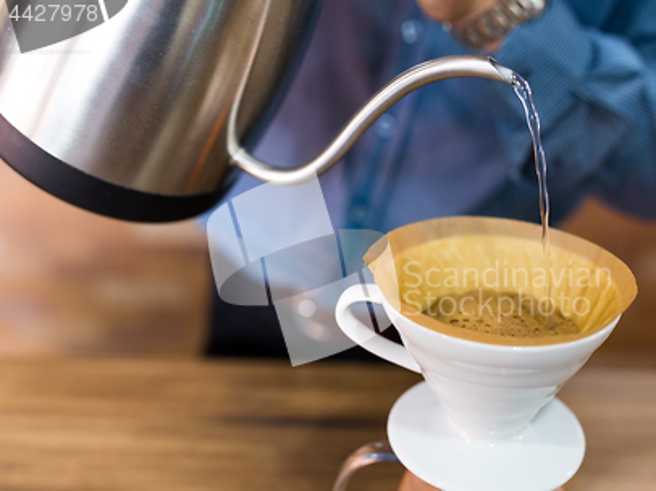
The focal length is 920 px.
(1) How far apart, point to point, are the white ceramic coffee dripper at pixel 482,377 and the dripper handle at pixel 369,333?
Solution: 6.6 centimeters.
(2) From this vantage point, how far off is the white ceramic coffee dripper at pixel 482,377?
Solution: 40.0 centimeters.
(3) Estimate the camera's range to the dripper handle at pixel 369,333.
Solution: 43.9 centimeters.
